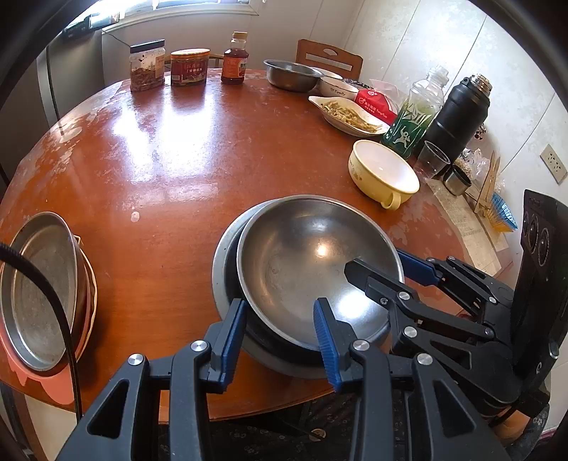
> How far into the scene is the point at (315, 169), counting from the camera? Use a full sentence.
Measured from the camera, the point at (315, 169) is 0.291 m away.
> Need the farther of the point at (443, 106) and the point at (103, 241) from the camera. Use a full sentence.
Depth comparison of the point at (443, 106) and the point at (103, 241): the farther is the point at (443, 106).
> If you measured straight from the point at (103, 241) to the point at (443, 106) with a ruler, what would you get? Use a full sentence.
Measured point to point, the point at (103, 241) and the point at (443, 106) are 0.643 m apart.
> how far away is the point at (315, 169) from the point at (118, 113)
Use a full sentence.
The point at (118, 113) and the point at (315, 169) sit about 0.419 m from each other.
> Estimate the distance from the camera to the point at (220, 177). Use a full sentence.
From the lens, the point at (220, 177) is about 0.243 m away.
> How far back from the lens is the point at (418, 206)? Use a full sentence.
The distance between the lens and the point at (418, 206) is 0.316 m.
> depth of the point at (234, 71)
Use a full sentence.
Measured from the camera, the point at (234, 71) is 0.393 m away.
> What distance separates the point at (118, 113) from the camera? Use a full sentence.
Relative to the camera, the point at (118, 113) sits at a depth of 0.289 m.
